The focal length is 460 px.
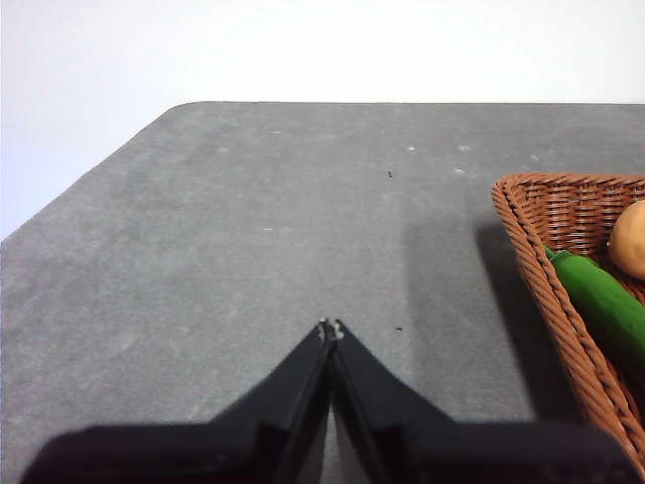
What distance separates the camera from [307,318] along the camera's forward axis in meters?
0.311

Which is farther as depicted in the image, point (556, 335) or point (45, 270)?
point (45, 270)

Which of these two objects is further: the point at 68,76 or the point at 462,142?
the point at 68,76

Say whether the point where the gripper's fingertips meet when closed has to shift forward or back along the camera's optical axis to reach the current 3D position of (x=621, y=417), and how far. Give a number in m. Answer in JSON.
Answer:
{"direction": "forward", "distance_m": 0.041}

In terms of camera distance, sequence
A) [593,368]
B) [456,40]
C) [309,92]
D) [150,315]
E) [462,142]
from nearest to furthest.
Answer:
[593,368] → [150,315] → [462,142] → [456,40] → [309,92]

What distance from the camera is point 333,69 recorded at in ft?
2.335

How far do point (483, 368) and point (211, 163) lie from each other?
38.8 cm

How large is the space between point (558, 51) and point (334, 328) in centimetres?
72.0

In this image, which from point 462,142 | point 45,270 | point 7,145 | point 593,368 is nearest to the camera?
point 593,368

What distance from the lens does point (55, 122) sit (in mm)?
776

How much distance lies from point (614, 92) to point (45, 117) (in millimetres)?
916

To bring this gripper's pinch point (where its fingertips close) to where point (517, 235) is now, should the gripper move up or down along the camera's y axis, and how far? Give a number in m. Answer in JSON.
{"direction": "up", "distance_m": 0.031}

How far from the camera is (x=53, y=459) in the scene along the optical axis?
53 millimetres

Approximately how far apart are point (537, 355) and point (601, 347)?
0.114 feet

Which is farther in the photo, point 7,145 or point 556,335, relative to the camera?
point 7,145

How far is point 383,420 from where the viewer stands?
78mm

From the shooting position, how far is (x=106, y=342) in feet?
0.966

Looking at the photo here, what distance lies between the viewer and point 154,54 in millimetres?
717

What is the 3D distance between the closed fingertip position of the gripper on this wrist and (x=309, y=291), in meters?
0.203

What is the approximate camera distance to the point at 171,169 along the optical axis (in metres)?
0.521

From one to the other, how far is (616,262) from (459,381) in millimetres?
148

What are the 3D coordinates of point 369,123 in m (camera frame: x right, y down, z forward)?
(0.056, -0.169, 0.651)

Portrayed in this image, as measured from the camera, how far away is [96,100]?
75.7 centimetres

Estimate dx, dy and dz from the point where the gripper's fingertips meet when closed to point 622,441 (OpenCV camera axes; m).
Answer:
(0.107, 0.046, 0.034)

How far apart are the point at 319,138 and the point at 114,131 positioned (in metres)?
0.398

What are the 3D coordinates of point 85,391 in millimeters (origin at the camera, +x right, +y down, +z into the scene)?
(-139, 85, 262)

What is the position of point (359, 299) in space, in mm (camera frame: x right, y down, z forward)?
(21, 41, 326)
